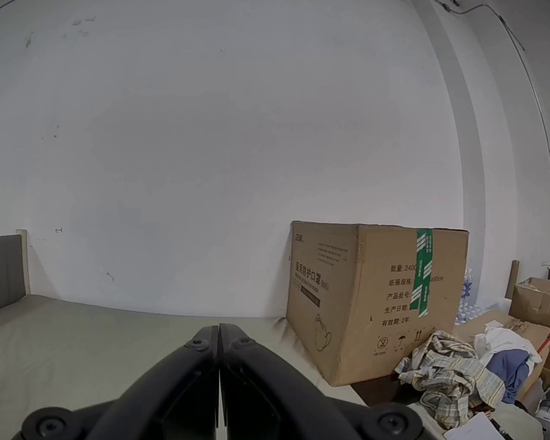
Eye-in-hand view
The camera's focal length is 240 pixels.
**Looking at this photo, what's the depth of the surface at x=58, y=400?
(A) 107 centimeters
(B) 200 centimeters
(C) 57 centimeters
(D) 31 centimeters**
D

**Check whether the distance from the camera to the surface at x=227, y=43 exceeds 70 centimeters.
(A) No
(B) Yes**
B

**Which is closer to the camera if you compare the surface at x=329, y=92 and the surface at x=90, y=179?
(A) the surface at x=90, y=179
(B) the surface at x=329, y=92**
A

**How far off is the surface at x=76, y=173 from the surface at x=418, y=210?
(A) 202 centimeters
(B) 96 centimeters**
A

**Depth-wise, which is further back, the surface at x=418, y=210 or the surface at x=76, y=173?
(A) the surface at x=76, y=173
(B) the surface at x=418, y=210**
B

